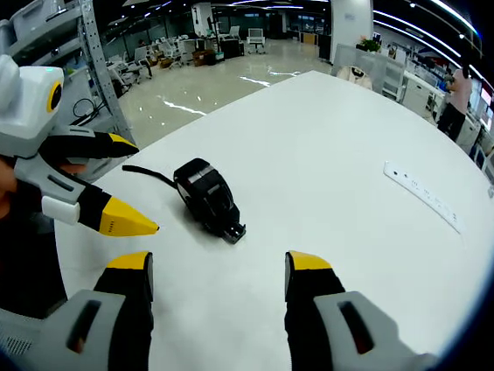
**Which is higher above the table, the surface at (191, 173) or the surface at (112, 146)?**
the surface at (112, 146)

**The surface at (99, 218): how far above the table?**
130 millimetres

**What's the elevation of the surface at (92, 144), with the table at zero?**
144 millimetres

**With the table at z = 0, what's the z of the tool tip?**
97 millimetres

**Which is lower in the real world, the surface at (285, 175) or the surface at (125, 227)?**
the surface at (285, 175)

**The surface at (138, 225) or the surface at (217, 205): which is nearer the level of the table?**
the surface at (217, 205)

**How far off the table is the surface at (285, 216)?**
0 millimetres

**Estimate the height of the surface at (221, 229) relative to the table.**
19 millimetres

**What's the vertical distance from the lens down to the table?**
228 millimetres

